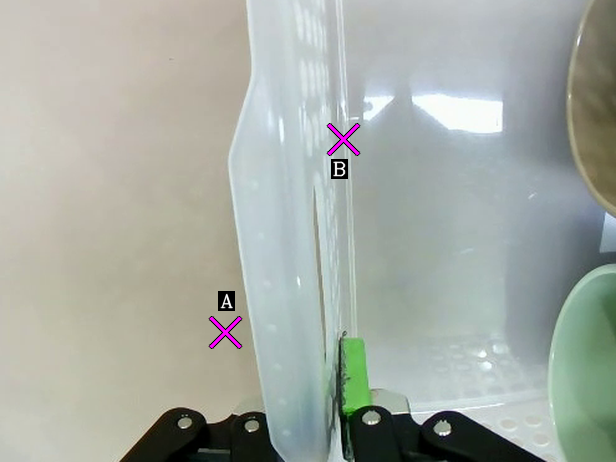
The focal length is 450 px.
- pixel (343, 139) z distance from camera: 16.1 cm
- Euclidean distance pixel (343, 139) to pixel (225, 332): 10.1 cm
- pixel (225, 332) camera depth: 19.8 cm
